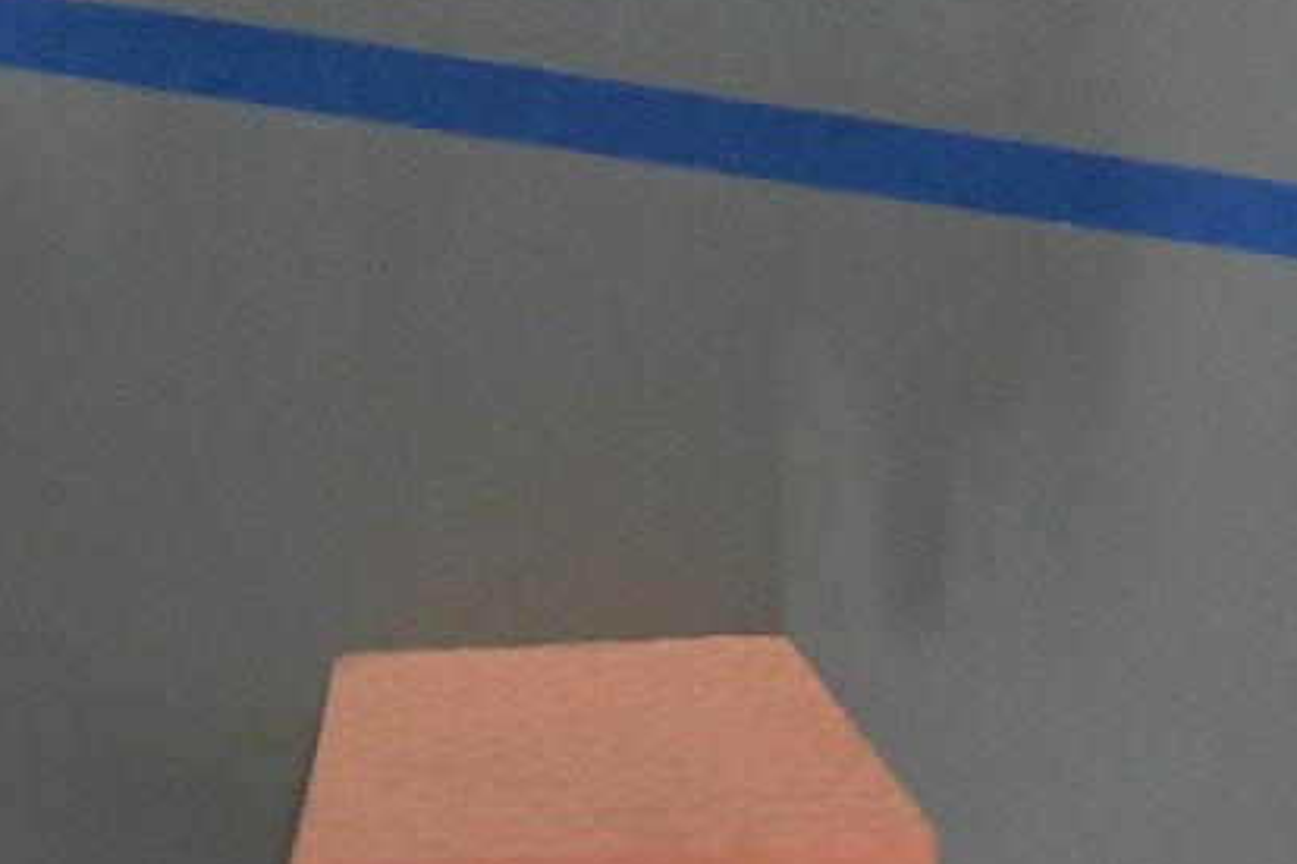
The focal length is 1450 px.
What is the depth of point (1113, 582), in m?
0.199
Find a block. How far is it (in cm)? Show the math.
Position in the image: (585, 821)
Endpoints: (303, 821), (924, 821)
Apparent size = 924 - 303 = 621 px
True size ≈ 6.1 cm
Distance from the camera = focal length × true size / apparent size = 1450 × 6.1 / 621 = 14.2 cm
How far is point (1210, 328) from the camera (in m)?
0.198
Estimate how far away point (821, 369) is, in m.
0.195
